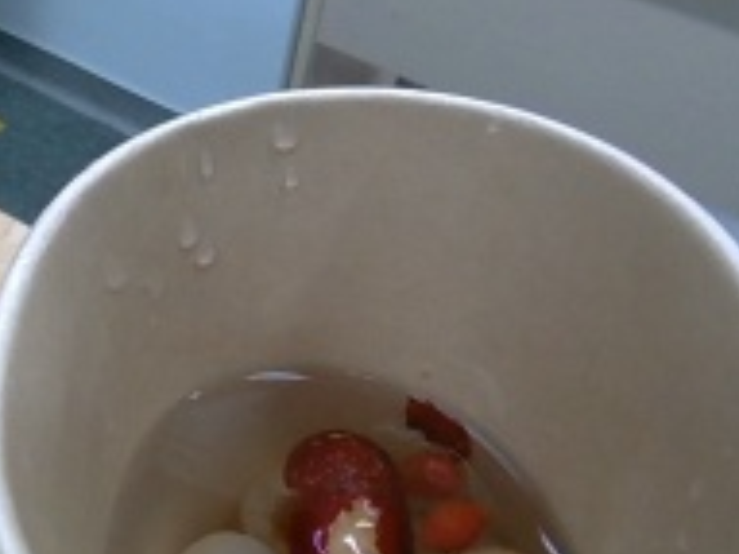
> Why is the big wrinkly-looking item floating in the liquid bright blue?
It isn't blue; the large item in the liquid is dark red.
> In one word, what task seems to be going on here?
Inspecting
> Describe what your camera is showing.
You are looking down into a pale cup holding a clear brownish liquid with a large dark red item, smaller orange-red pieces and some pale pieces in it, and droplets clinging to the inside wall.
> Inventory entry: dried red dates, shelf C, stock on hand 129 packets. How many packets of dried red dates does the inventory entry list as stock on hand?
The entry lists 129 packets on hand.
> From where this photo was taken, how far away is the paper cup at pixel (392, 257)? Reply in plain English.
Depth: 122 mm.
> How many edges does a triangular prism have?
A triangular prism has nine edges.
